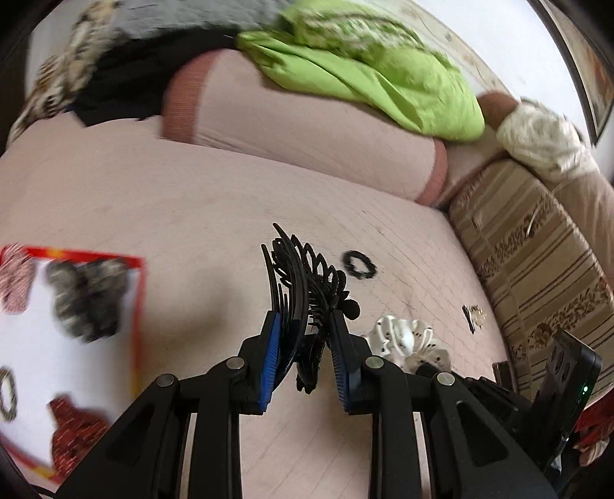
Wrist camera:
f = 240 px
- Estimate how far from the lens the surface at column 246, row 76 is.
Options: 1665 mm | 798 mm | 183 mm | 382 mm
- 382 mm
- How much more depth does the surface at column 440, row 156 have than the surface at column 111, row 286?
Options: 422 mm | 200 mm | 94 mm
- 422 mm
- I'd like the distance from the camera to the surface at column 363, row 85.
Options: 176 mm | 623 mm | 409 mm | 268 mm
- 409 mm
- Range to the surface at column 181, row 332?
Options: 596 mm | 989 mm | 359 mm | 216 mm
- 216 mm
